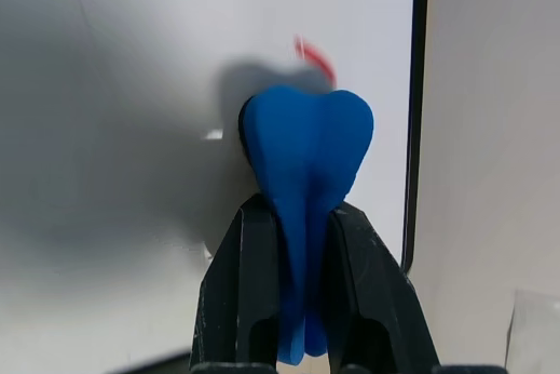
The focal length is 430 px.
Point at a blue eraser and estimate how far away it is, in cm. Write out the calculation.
Location: (308, 142)
Endpoints: (307, 93), (307, 354)
Apparent size = 354 − 93 = 261 px
Actual size ≈ 6.8 cm
Depth = focal length × actual size ÷ apparent size = 430 × 6.8 ÷ 261 = 11.2 cm
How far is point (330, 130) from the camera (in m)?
0.109
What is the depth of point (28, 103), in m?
0.096
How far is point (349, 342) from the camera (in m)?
0.083
